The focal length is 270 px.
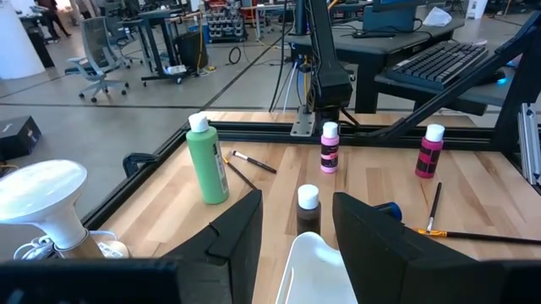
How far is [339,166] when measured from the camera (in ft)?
1.844

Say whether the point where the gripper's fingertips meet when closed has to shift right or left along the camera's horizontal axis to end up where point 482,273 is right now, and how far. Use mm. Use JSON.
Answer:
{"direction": "right", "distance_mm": 20}

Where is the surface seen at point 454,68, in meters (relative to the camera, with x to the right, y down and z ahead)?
(0.502, -0.237, 0.750)

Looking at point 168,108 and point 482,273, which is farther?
point 168,108

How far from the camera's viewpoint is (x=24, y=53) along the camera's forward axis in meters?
4.315

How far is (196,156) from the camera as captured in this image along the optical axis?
1.453 ft

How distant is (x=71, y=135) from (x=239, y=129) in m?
2.761

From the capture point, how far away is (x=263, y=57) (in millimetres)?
4698

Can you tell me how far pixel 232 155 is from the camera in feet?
2.064

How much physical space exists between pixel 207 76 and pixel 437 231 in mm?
4040

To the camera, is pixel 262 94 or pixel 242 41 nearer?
pixel 262 94

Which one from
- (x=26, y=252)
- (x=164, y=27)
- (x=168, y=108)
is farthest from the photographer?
(x=164, y=27)

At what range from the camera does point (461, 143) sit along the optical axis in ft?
1.873

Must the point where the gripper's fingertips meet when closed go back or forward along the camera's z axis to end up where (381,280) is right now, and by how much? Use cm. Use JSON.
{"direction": "back", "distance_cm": 4.1}

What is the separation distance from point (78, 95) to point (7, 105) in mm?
820

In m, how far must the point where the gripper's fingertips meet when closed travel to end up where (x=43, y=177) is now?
0.322

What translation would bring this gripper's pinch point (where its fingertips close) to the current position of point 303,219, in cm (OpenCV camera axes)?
(3.0, 6.8, 25.5)

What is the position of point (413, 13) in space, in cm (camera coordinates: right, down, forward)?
(47.3, -47.3, 91.1)

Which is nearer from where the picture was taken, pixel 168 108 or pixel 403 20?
pixel 403 20

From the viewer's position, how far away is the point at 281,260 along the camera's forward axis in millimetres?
383

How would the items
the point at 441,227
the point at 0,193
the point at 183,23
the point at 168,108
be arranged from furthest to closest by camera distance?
the point at 183,23
the point at 168,108
the point at 441,227
the point at 0,193

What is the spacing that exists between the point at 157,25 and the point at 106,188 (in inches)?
107.12

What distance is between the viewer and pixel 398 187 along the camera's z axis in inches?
19.34

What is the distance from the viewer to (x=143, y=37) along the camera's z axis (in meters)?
3.670

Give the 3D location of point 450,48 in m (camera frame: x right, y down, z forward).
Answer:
(0.595, -0.356, 0.909)

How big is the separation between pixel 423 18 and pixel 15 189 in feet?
4.334

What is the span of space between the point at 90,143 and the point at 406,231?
3.022 metres
